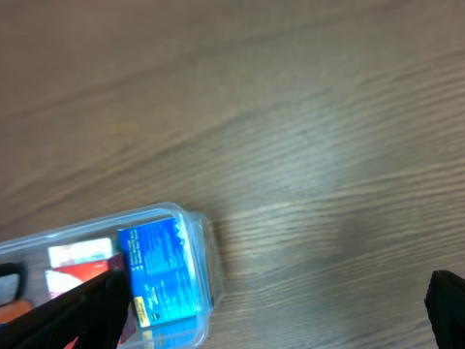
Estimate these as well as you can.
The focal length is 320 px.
what correction lines the end effector up with the container @ <182, 333>? horizontal and vertical
(Unit: cm) Number only. Positive means right and down.
Answer:
-9.7, +22.2
Tell me whether the jaws would still fall short of the container @ <182, 333> once pushed 10 centimetres along their axis. True or false?
Answer:
True
